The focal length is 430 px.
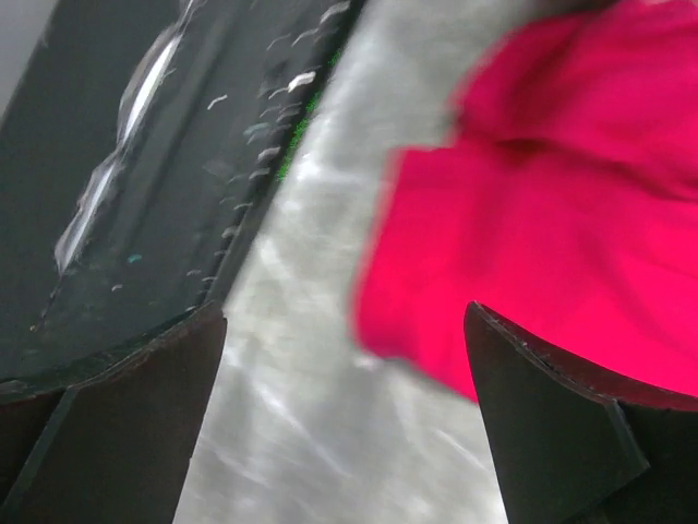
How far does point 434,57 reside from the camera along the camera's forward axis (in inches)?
8.43

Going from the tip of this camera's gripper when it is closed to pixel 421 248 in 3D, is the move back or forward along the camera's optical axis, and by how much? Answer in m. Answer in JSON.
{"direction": "forward", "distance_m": 0.059}

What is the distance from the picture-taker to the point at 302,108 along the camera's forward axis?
0.209m

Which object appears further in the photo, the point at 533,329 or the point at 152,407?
the point at 533,329

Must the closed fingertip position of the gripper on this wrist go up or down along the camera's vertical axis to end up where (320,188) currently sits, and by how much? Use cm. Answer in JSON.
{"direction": "up", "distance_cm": 5.3}

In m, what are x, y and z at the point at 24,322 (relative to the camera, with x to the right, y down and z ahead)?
(-0.154, 0.029, 0.196)

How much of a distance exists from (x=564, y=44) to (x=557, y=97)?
0.099ft

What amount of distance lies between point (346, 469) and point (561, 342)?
0.122m

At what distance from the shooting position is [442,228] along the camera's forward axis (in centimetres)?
20.9

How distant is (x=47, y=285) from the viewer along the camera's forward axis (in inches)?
7.75

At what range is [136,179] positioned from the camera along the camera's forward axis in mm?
200

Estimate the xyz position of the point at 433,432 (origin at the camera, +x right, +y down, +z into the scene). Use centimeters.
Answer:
(3.8, 8.6, 21.4)

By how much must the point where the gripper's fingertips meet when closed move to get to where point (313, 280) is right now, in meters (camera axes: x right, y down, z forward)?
(-0.016, -0.009, 0.060)

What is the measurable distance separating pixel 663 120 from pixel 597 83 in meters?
0.038

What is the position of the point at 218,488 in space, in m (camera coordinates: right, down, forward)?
(-0.067, 0.110, 0.205)

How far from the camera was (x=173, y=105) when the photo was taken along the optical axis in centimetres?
20.2

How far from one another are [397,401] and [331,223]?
3.69 inches

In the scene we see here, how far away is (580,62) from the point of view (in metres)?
0.202

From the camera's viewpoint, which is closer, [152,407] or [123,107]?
[152,407]

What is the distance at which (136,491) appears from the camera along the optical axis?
93 millimetres

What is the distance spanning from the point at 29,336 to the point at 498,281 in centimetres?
22.2

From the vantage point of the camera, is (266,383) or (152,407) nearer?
(152,407)

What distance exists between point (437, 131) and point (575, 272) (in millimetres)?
97

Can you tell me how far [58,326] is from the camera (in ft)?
0.648

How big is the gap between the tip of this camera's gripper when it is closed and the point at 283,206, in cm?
8.0
